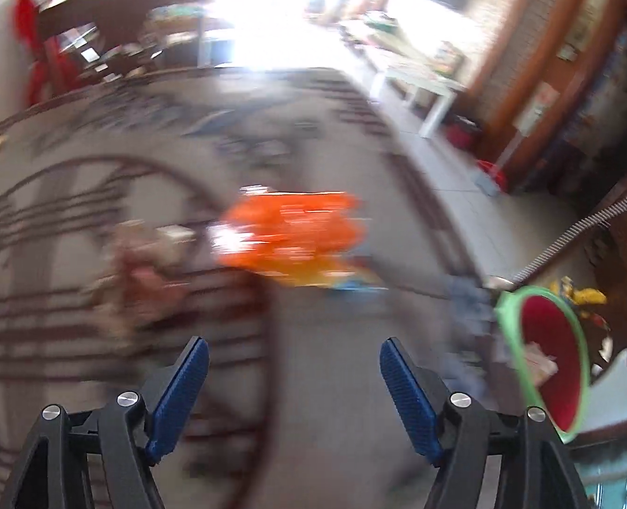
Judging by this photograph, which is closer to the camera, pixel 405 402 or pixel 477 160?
pixel 405 402

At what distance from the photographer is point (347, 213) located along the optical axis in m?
0.201

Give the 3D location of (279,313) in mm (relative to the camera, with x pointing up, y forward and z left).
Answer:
(-45, 212, 25)

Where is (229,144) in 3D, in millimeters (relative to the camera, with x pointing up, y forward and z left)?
(126, 301, 94)

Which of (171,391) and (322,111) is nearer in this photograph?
(171,391)

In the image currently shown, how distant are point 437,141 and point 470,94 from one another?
61.1 cm

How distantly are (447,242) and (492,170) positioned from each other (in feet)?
6.233

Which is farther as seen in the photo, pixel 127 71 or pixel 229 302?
pixel 127 71

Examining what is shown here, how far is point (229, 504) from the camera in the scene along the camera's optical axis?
0.424 ft

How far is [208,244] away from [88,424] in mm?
187

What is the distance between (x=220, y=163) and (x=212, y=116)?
10.0 cm

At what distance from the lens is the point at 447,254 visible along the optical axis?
0.946ft

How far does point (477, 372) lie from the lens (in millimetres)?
222

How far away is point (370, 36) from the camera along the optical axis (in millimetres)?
2490

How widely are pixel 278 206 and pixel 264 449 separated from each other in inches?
6.85

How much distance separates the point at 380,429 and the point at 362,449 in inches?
0.81

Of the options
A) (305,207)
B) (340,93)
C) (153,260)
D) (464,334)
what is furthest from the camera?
(340,93)

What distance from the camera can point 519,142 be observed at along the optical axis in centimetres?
161.1

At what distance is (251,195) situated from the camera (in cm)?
23.1

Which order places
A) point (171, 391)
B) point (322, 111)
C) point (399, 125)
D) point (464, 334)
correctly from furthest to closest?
1. point (399, 125)
2. point (322, 111)
3. point (464, 334)
4. point (171, 391)

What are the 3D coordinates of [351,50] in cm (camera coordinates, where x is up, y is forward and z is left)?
(248.7, 285.9, -50.5)

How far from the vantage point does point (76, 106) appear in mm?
302

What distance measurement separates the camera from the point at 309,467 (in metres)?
0.156
